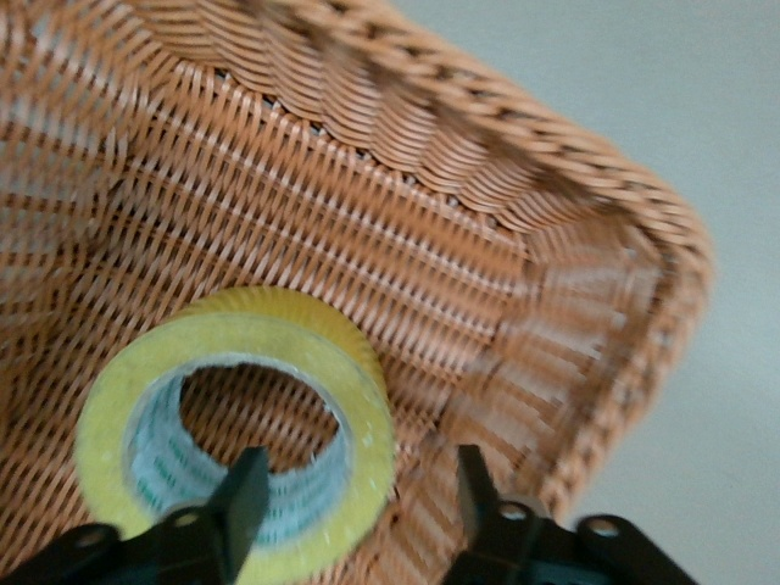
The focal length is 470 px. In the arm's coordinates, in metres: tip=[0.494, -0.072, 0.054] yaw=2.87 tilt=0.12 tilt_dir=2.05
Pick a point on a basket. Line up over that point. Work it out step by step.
Basket: at (199, 146)
Where the gripper would land: (361, 460)
Offset right in the image ≈ -0.060 m
Offset up in the image ≈ 0.112 m
Image right, in the arm's axes = (cos(yaw), sin(yaw)) = (cos(2.87), sin(2.87)) = (-0.963, 0.268)
Image up, in the arm's axes = (-sin(yaw), cos(yaw)) = (-0.268, -0.963)
Move = offset right * image right + offset up * image up = -0.060 * (-0.963, 0.268) + 0.112 * (-0.268, -0.963) = (0.028, -0.124) m
Goal = tip + move = (0.494, -0.072) + (0.028, -0.124) = (0.522, -0.196) m
Distance to move = sqrt(0.028^2 + (-0.124)^2) = 0.127 m
Already lined up (within 0.02 m)? 0.127 >= 0.02, so no
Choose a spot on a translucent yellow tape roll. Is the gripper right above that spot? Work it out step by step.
Translucent yellow tape roll: at (141, 466)
Where the gripper would land: (361, 460)
Offset right in the image ≈ -0.083 m
Offset up in the image ≈ -0.007 m
Image right, in the arm's axes = (cos(yaw), sin(yaw)) = (cos(2.87), sin(2.87)) = (-0.963, 0.268)
Image up, in the arm's axes = (-sin(yaw), cos(yaw)) = (-0.268, -0.963)
Move = offset right * image right + offset up * image up = -0.083 * (-0.963, 0.268) + (-0.007) * (-0.268, -0.963) = (0.082, -0.016) m
Goal = tip + move = (0.494, -0.072) + (0.082, -0.016) = (0.576, -0.088) m
Distance to move = sqrt(0.082^2 + (-0.016)^2) = 0.084 m
Lined up (within 0.02 m)? 0.084 >= 0.02, so no
